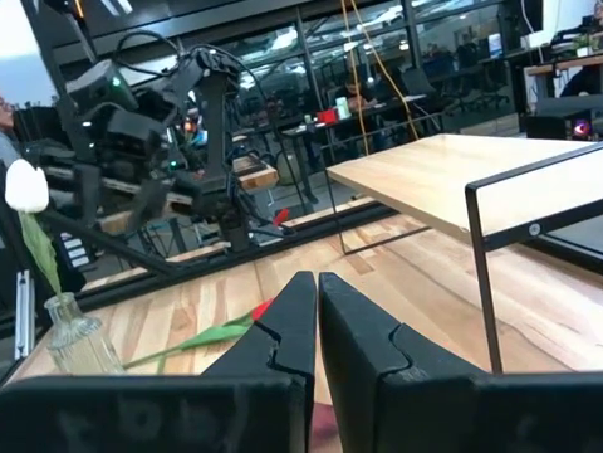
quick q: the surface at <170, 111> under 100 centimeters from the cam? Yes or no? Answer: yes
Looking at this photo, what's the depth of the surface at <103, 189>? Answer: ~46.6 centimeters
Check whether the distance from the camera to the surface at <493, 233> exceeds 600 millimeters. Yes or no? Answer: no
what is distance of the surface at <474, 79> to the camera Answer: ~456.2 centimeters
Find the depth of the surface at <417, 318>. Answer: ~44.9 centimeters
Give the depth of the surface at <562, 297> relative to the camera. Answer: ~41.9 centimeters
